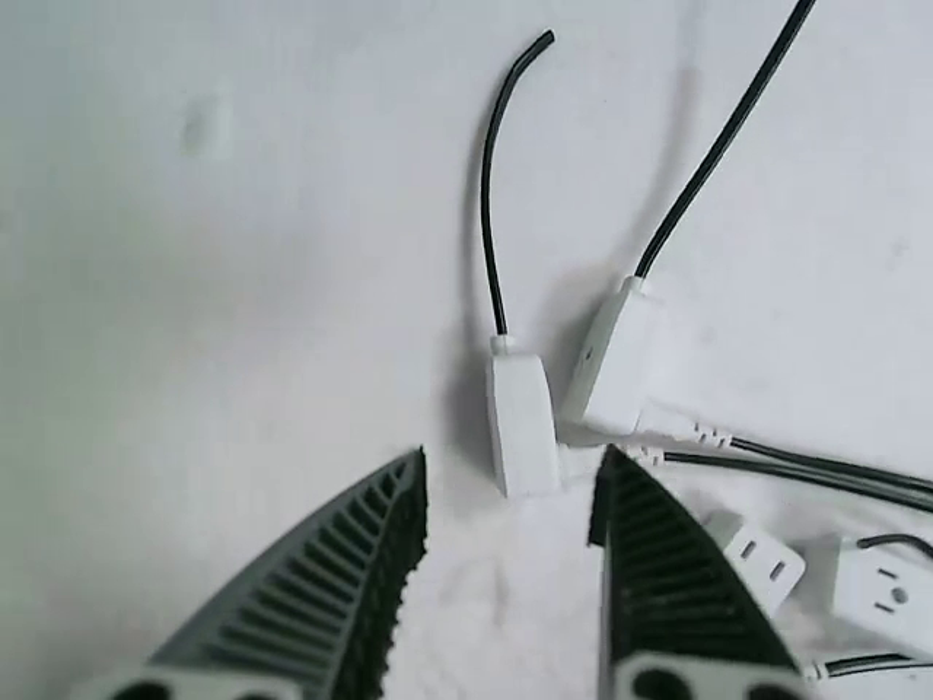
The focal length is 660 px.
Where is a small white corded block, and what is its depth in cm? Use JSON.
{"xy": [524, 423], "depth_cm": 21.9}
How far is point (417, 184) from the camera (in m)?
0.255
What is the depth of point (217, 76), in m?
0.257
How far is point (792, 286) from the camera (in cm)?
25.3
